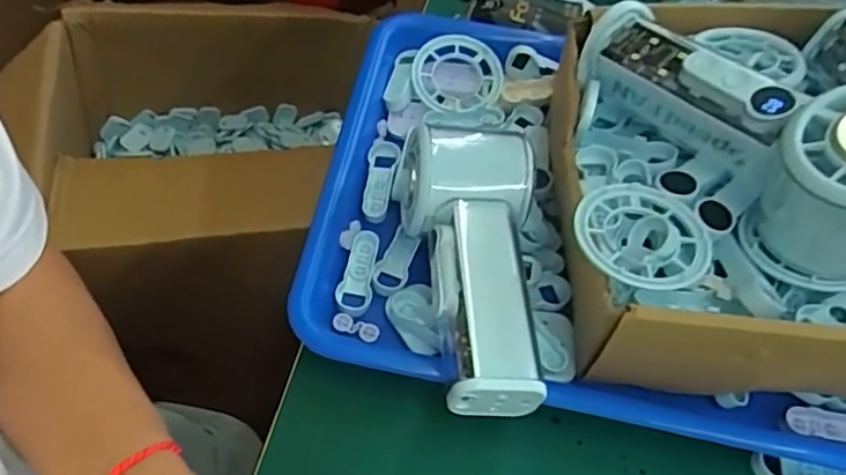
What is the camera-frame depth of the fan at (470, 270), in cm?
31.6
